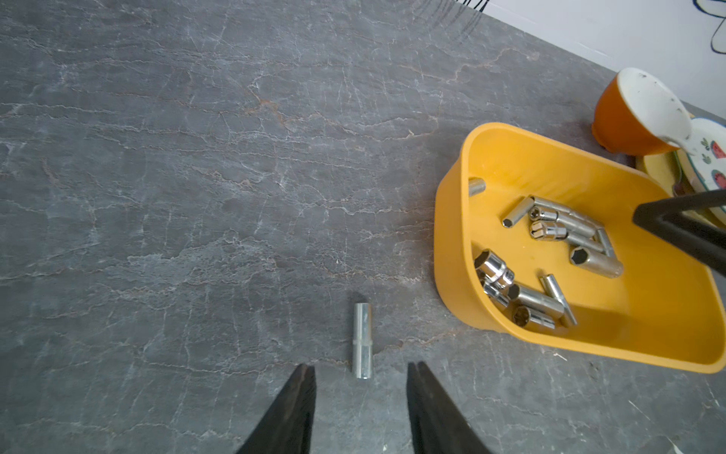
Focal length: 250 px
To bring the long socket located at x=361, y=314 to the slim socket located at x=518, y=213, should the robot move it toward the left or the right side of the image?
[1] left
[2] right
[2]
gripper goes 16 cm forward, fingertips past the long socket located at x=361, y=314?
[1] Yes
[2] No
[1]
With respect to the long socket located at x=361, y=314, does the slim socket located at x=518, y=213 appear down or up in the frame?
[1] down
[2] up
[2]
